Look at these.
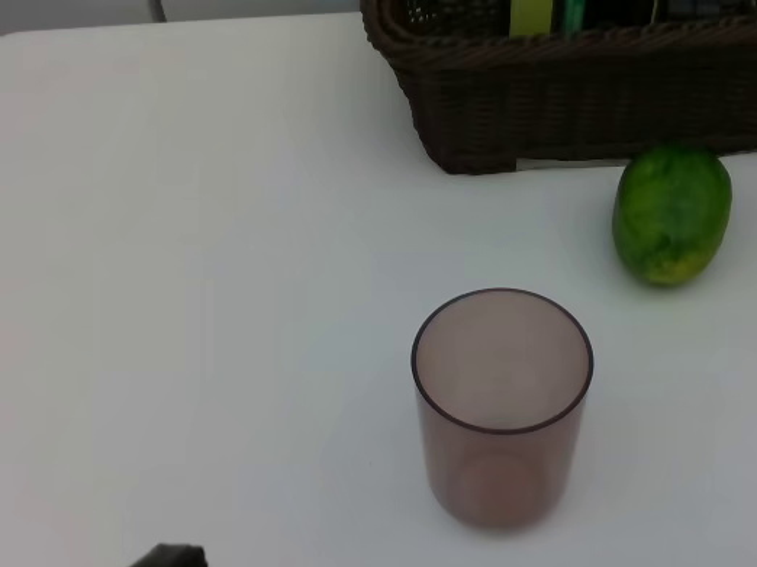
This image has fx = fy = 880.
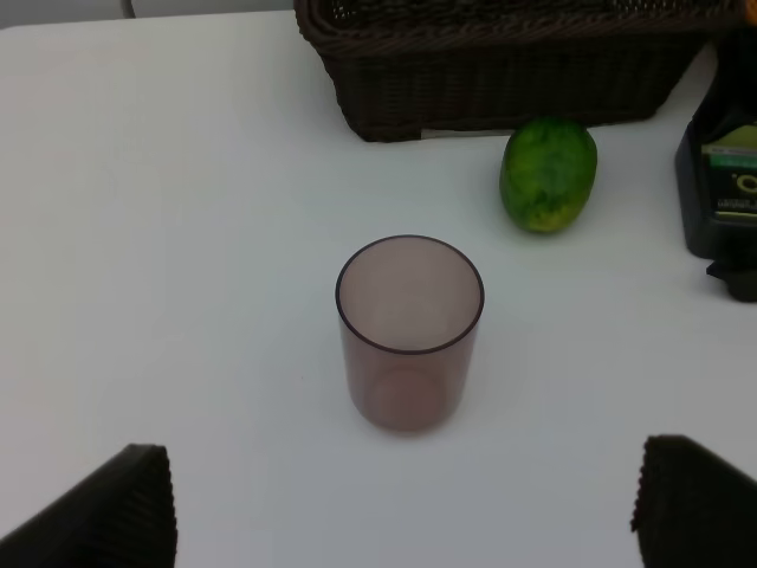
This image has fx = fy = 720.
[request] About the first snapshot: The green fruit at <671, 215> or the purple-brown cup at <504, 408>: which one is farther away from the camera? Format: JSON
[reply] {"result": "green fruit"}
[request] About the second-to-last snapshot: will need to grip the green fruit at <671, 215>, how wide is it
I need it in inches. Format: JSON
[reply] {"result_in": 2.3}
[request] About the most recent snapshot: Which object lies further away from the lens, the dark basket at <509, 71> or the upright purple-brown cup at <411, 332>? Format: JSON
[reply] {"result": "dark basket"}
